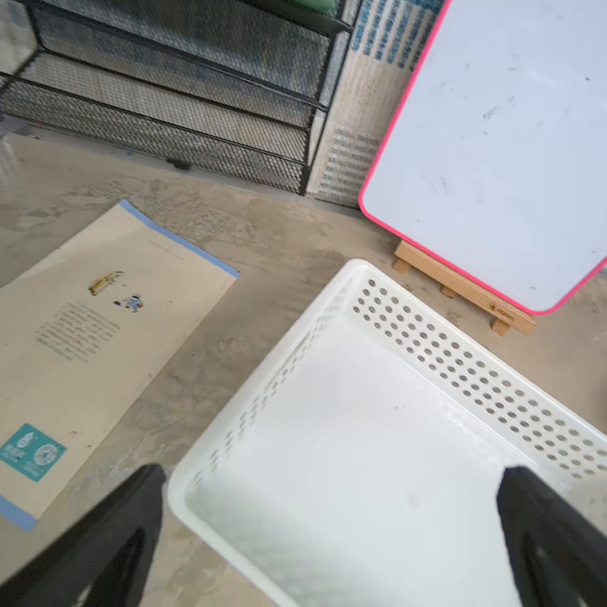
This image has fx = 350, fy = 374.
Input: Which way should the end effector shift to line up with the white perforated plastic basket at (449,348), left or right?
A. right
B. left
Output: A. right
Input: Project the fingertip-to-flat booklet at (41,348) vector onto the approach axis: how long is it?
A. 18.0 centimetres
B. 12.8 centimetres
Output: A. 18.0 centimetres
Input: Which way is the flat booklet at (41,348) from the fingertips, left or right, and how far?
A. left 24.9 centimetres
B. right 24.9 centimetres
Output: A. left 24.9 centimetres
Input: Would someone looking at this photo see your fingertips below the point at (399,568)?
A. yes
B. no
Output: B. no
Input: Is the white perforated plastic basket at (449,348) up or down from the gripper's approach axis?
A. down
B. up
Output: A. down
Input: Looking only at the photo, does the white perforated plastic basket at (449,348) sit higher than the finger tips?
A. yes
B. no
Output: A. yes
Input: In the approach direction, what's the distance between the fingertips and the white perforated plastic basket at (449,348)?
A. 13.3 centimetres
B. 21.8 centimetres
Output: B. 21.8 centimetres
